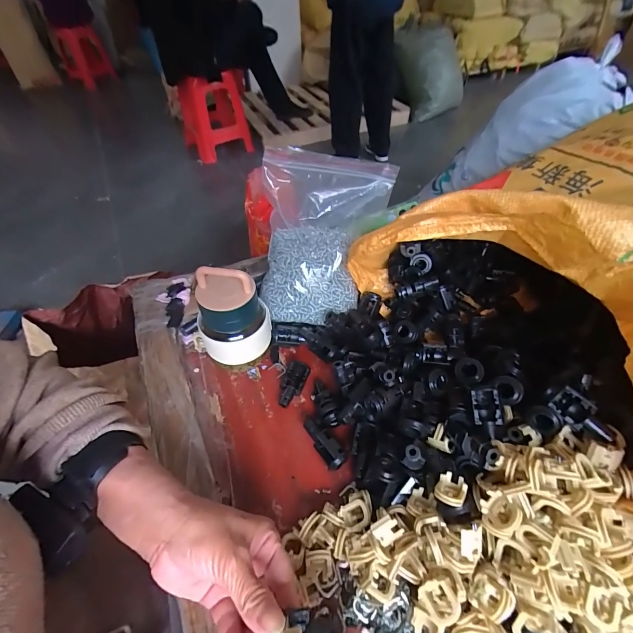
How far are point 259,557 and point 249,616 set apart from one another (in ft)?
0.13

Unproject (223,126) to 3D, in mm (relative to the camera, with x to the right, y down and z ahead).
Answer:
(-703, -1431, 2525)

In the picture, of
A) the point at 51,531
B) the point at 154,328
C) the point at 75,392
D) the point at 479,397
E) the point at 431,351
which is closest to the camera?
the point at 51,531

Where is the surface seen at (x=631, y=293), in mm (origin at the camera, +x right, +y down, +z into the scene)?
(231, -17, 246)

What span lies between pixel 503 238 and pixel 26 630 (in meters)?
0.44

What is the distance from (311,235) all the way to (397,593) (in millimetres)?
358

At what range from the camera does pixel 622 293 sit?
253 millimetres

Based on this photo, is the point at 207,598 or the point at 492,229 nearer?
the point at 207,598

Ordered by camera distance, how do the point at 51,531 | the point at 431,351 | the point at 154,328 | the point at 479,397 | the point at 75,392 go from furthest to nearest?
the point at 154,328 → the point at 431,351 → the point at 479,397 → the point at 75,392 → the point at 51,531

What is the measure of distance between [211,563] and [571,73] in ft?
3.58

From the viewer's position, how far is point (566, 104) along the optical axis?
72.1cm

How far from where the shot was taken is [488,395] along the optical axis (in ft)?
1.02

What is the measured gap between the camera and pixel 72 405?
0.887 ft

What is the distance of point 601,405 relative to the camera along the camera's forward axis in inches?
11.26

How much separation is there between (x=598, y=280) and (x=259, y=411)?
336 millimetres

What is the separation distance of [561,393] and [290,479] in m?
0.26

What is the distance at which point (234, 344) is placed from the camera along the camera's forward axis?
0.36 meters

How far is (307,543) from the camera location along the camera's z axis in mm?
283

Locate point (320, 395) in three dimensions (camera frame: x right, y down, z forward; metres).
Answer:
(0.004, 0.085, 0.362)

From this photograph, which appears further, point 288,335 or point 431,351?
point 288,335

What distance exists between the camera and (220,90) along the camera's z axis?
7.620 ft

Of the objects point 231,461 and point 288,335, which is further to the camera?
point 288,335

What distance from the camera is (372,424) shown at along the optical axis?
13.23 inches
